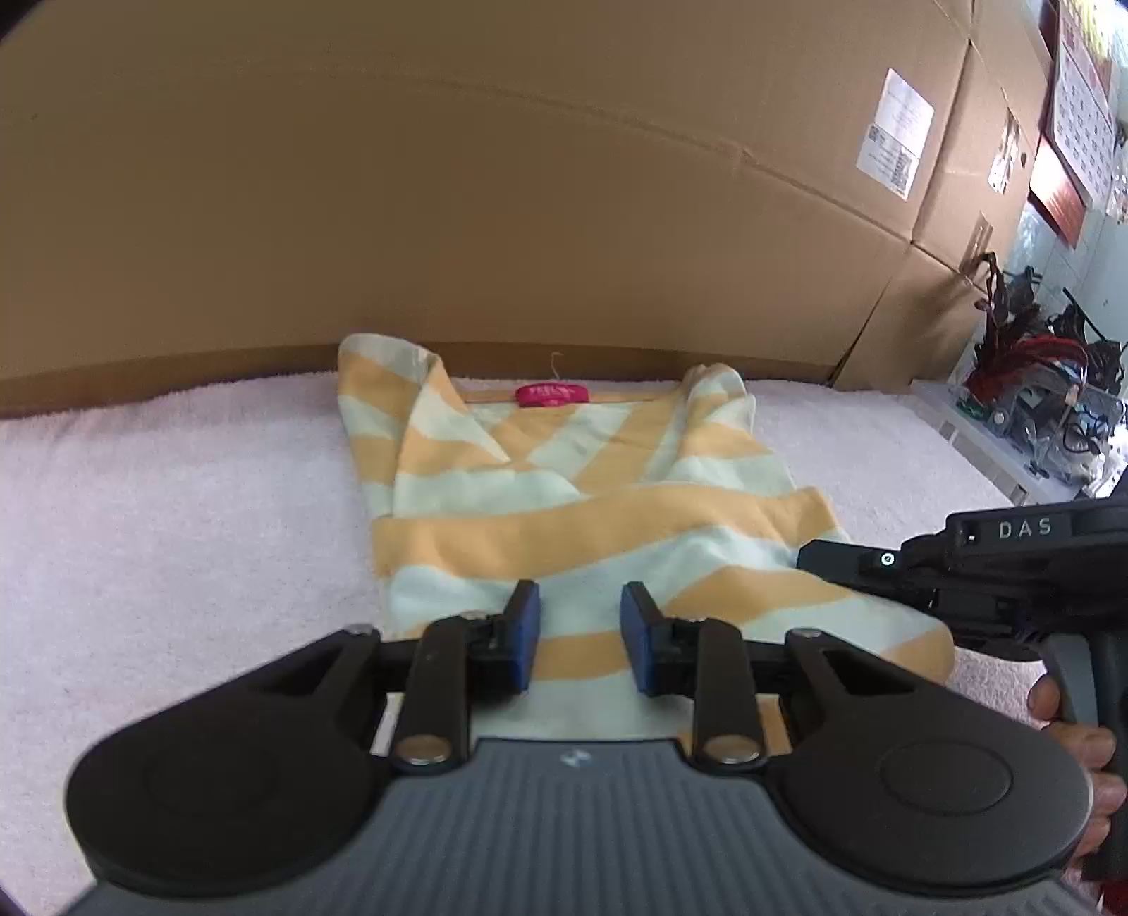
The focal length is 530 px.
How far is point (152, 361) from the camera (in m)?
0.199
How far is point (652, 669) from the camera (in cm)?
9.9
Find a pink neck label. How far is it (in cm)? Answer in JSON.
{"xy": [551, 394], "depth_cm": 27.2}
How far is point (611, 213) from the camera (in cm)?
24.9
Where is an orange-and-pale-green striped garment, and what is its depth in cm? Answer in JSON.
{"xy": [565, 506], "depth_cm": 18.9}
